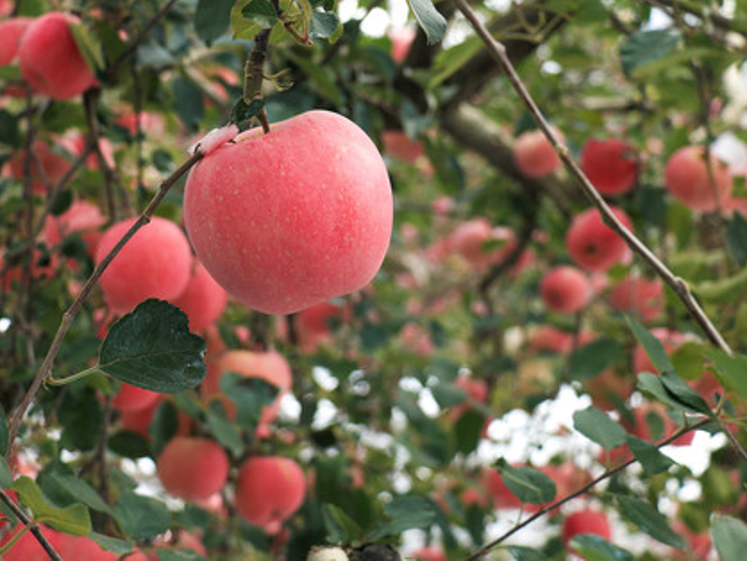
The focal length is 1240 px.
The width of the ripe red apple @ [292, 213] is 8 cm.
